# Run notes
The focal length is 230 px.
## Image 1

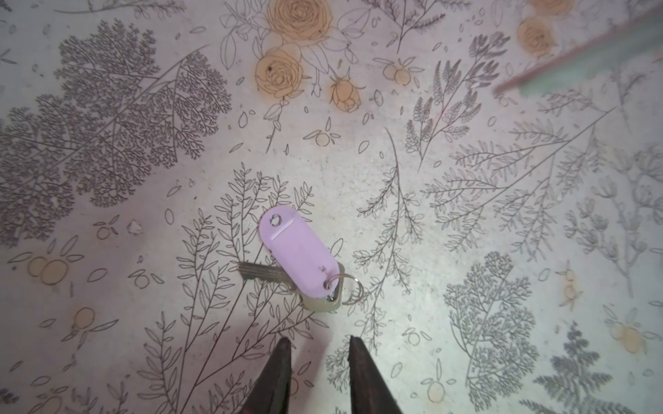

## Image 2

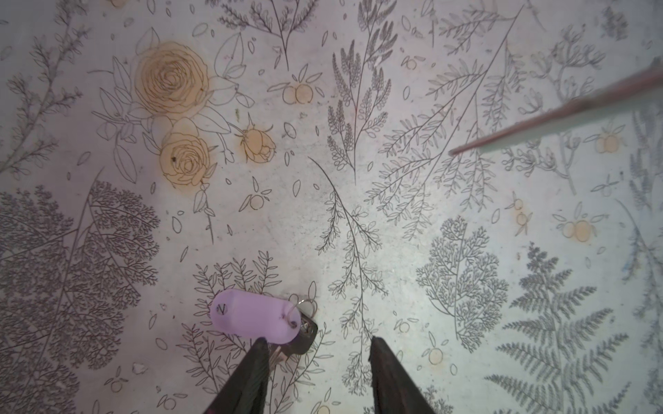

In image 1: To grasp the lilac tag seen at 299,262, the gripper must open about 0.9 in.
